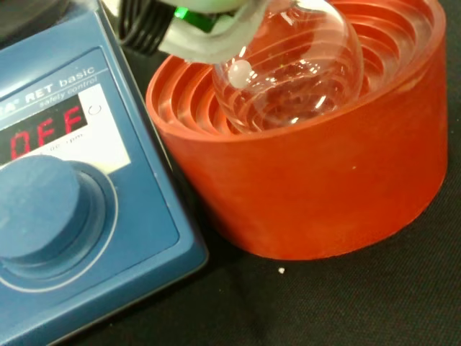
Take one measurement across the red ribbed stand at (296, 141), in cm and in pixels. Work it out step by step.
Physical span: about 7.9 cm
Endpoints: (190, 179), (445, 89)
Span in pixels = sqrt((445 - 190)^2 + (179 - 89)^2) = 270 px
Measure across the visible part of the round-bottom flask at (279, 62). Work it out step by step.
Physical span: about 4.7 cm
Endpoints: (214, 86), (356, 36)
Span in pixels = sqrt((356 - 214)^2 + (86 - 36)^2) = 151 px
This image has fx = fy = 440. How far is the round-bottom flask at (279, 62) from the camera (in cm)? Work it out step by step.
Distance from the camera = focal length * physical span / span in pixels = 440 * 4.7 / 151 = 13.7 cm
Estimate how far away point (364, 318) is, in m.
0.116
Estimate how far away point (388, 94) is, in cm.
10.6
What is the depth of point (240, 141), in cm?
11.0
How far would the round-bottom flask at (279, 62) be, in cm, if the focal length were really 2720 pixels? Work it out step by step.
Distance from the camera = focal length * physical span / span in pixels = 2720 * 4.7 / 151 = 84.7 cm
